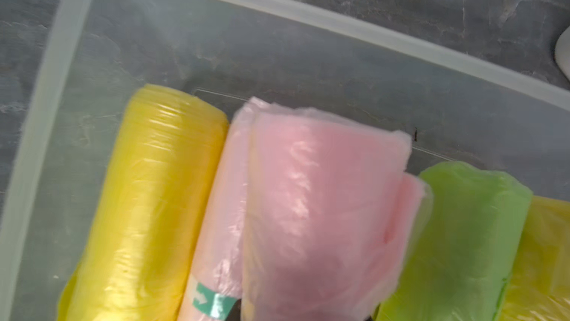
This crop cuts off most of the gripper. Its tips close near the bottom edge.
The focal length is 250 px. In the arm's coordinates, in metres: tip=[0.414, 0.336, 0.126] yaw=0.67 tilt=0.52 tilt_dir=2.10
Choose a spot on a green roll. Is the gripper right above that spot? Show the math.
Green roll: pixel (459, 260)
Spot straight below the gripper: (285, 247)
Error right in the image ≈ 0.074 m
Error up in the image ≈ 0.015 m (as if seen from straight overhead; perspective puts the point's pixel below the landing spot)
Image right, in the arm's axes = (cos(yaw), sin(yaw)) = (cos(0.67), sin(0.67)) = (0.784, 0.621)
Image up, in the arm's axes = (-sin(yaw), cos(yaw)) = (-0.621, 0.784)
Move = error right × image right + error up × image up = 0.074 × (0.784, 0.621) + 0.015 × (-0.621, 0.784) = (0.049, 0.058) m
Target = tip + move = (0.414, 0.336) + (0.049, 0.058) = (0.463, 0.394) m
Distance to move = √(0.049² + 0.058²) = 0.076 m
Lined up (within 0.02 m)? 0.076 ≥ 0.02, so no
